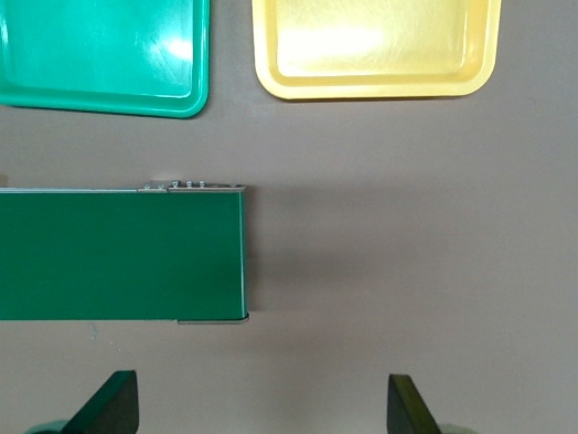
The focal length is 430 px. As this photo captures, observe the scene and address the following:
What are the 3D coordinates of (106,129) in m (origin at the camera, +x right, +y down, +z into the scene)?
(-0.216, -0.103, 0.509)

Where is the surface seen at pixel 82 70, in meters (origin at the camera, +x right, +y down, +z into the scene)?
(-0.236, -0.167, 0.492)

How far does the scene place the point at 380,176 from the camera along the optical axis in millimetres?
524

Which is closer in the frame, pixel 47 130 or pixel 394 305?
pixel 47 130

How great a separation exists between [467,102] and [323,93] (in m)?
0.17

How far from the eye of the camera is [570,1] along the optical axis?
47.9cm

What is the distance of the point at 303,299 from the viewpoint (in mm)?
562

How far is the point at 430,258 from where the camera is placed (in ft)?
1.81

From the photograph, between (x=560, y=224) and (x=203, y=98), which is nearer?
(x=203, y=98)

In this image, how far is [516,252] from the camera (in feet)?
1.80

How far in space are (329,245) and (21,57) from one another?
41.9cm

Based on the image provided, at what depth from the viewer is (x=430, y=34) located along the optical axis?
487 millimetres

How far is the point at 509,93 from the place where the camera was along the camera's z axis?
0.50m

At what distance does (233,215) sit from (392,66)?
25.0 centimetres

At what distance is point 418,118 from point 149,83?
12.48 inches

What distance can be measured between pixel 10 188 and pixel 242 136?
292mm

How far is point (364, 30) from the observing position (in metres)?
0.48

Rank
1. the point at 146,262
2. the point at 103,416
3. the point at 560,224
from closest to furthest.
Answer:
1. the point at 103,416
2. the point at 146,262
3. the point at 560,224

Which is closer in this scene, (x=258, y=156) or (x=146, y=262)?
(x=146, y=262)

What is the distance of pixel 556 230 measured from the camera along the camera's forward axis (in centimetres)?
54.3

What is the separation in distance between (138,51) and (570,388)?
73.3 centimetres

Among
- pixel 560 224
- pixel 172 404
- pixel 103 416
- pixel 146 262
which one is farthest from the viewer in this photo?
pixel 172 404

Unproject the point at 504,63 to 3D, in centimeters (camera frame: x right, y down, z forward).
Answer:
(25.1, -17.8, 49.4)
